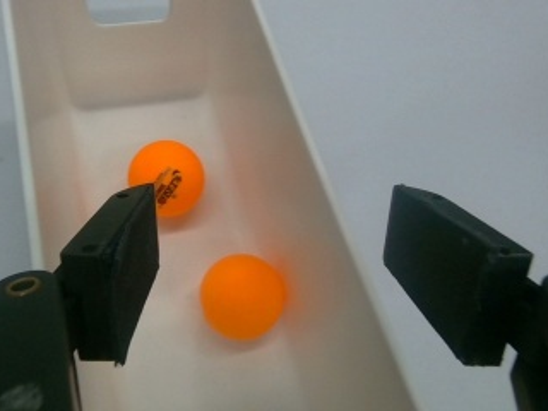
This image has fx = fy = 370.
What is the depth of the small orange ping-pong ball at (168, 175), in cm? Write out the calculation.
True size ≈ 3.8 cm
Edges: (142, 148), (194, 203)
Size in pixels = √((194 − 142)² + (203 − 148)²) = 76 px
Depth = focal length × true size / size in pixels = 370 × 3.8 / 76 = 18.5 cm
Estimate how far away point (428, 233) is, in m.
0.087
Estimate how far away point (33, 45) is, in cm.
16.7
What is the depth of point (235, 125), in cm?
20.9
